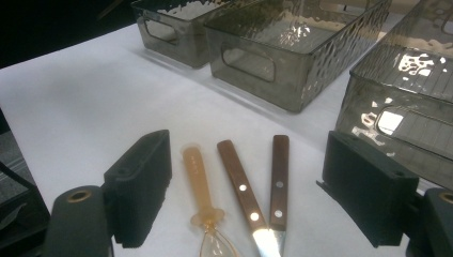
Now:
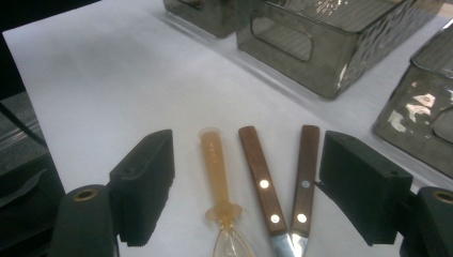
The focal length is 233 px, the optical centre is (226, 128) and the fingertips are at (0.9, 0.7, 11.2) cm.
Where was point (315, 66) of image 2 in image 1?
[280, 86]
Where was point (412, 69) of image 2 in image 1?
[353, 79]
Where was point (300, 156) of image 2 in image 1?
[273, 162]
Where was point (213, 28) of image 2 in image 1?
[189, 60]
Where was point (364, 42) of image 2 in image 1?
[316, 62]
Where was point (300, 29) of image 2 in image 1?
[264, 55]
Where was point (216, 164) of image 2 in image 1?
[198, 174]
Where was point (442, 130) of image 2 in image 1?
[386, 127]
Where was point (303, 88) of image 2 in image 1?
[272, 105]
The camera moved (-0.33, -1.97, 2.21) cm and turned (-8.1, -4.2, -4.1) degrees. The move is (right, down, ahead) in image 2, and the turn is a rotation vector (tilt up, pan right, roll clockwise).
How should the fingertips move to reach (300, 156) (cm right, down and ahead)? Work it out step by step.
Match in image 1: (273, 162)
Lens distortion: small
Corrected for the turn = (273, 162) rotated by (8.1, 4.2, 4.1) degrees = (289, 133)
Parallax in y = 133 - 156 = -23 px
Pixels from centre = 133 - 128 = 5 px
Depth = (focal length * move down - pixels from centre * move ahead) / parallax = (233 * (-1.97) - 5 * 2.21) / (-23) = (-459.01 - 11.05) / (-23) = -470.06 / (-23) = 20.4 cm
Right of the camera = (x - centre x) * depth / focal length = (300 - 226) * 20.4 / 233 = 6.5 cm
Down from the camera = (y - centre y) * depth / focal length = (156 - 128) * 20.4 / 233 = 2.5 cm
From the fingertips = (right, down, depth) - fingertips = (6.5, 2.5, 20.4) - (0.9, 0.7, 11.2) = (5.6, 1.8, 9.2) cm
Would closing now pinch that exact spot? no
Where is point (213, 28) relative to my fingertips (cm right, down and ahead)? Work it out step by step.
Match in image 1: (189, 60)
Lens distortion: small
Corrected for the turn = (189, 60) rotated by (8.1, 4.2, 4.1) degrees = (211, 21)
Parallax in y = 21 - 28 = -7 px, too small to triangulate
Depth ~ 33.0 cm
Right of the camera = (x - centre x) * depth / focal length = (213 - 226) * 33.0 / 233 = -1.8 cm
Down from the camera = (y - centre y) * depth / focal length = (28 - 128) * 33.0 / 233 = -14.2 cm
From the fingertips = (right, down, depth) - fingertips = (-1.8, -14.2, 33.0) - (0.9, 0.7, 11.2) = (-2.7, -14.9, 21.8) cm
Would closing now pinch that exact spot? no
